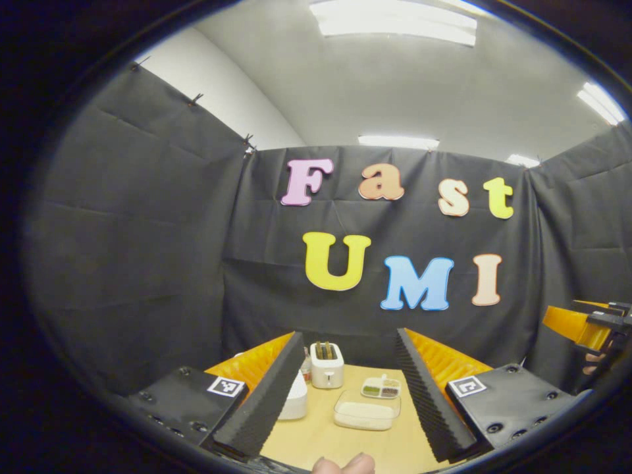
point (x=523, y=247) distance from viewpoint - 68.7 cm.
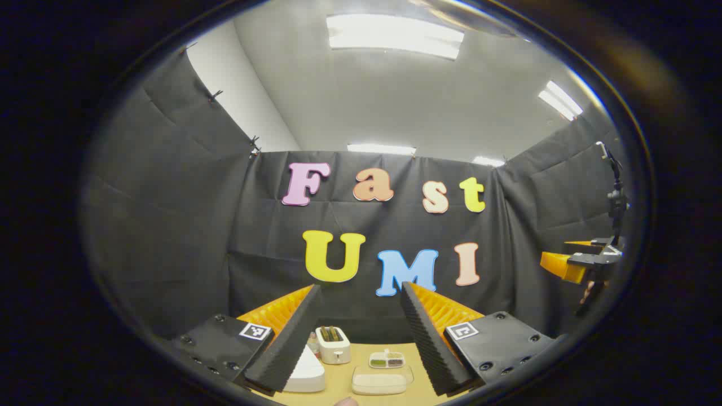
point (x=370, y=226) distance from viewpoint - 108.4 cm.
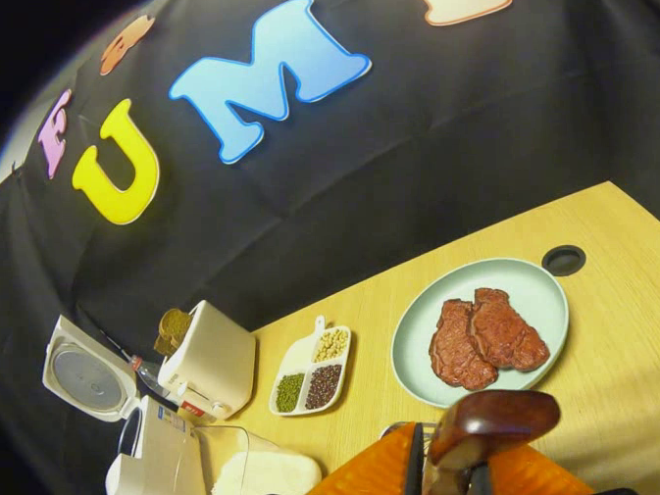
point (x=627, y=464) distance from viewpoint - 9.0 cm.
